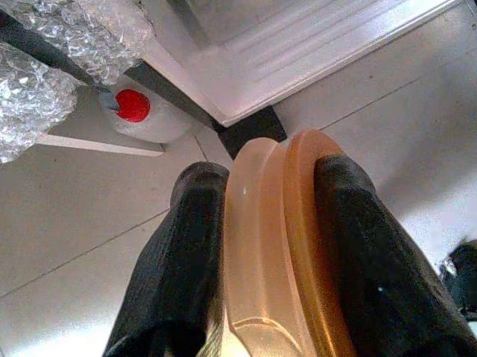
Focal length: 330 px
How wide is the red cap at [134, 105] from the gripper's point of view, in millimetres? 38 millimetres
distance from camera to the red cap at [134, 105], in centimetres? That's 43.0 centimetres.
